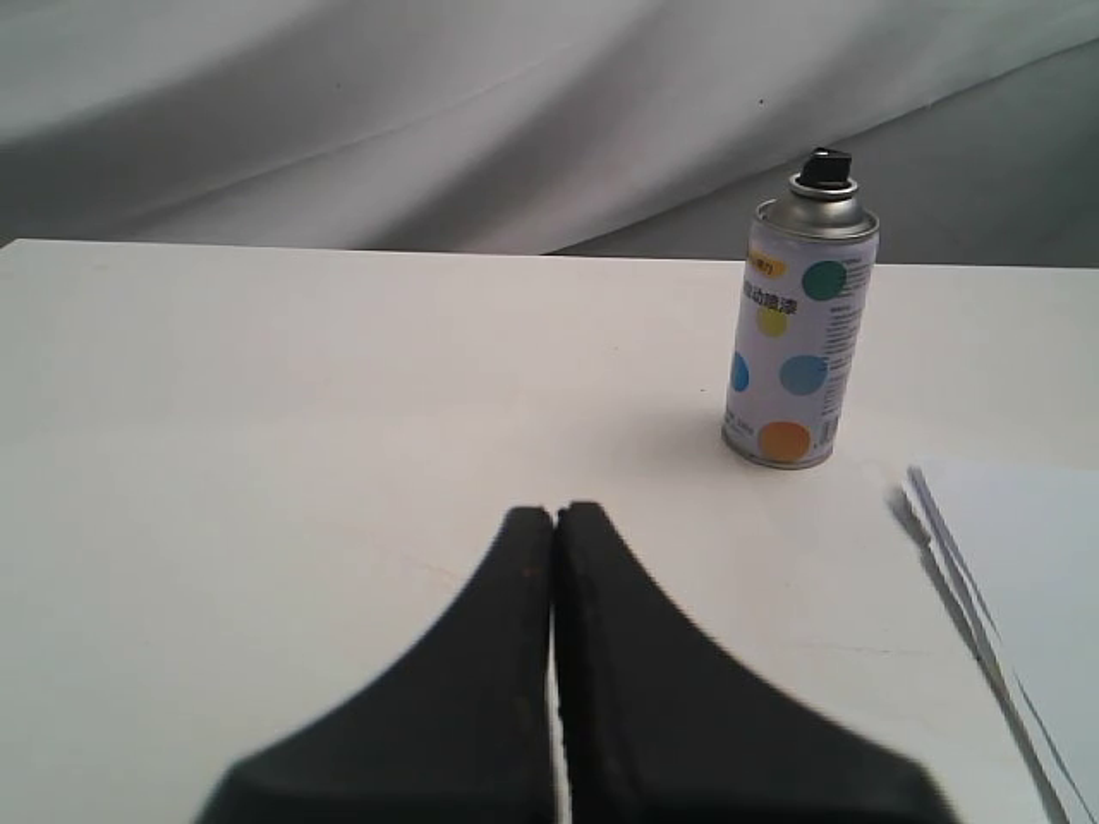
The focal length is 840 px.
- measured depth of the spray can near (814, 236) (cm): 39.0
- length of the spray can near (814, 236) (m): 0.162
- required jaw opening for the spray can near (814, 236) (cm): 5.8
